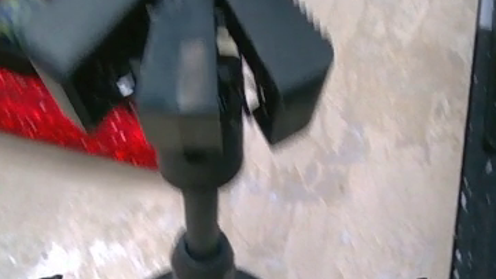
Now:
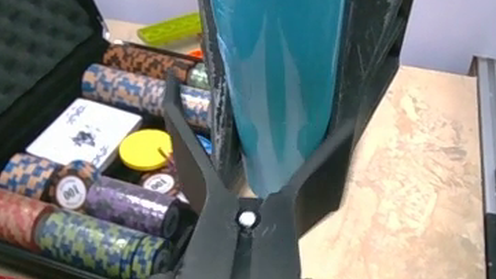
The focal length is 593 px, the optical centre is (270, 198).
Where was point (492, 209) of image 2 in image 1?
[486, 23]
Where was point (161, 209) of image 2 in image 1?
out of view
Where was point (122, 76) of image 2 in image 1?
out of view
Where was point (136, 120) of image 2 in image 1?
out of view
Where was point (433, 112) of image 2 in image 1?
out of view
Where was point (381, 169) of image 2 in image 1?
out of view
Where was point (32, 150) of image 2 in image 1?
out of view
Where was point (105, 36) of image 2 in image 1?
out of view
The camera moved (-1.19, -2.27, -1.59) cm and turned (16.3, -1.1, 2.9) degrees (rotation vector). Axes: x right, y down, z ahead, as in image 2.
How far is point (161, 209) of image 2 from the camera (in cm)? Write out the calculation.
Match in image 1: out of view, so can't triangulate
Depth by eye ≈ 45.2 cm
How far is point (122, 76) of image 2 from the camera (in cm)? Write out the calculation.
Match in image 1: out of view, so can't triangulate
Depth by eye ≈ 58.1 cm
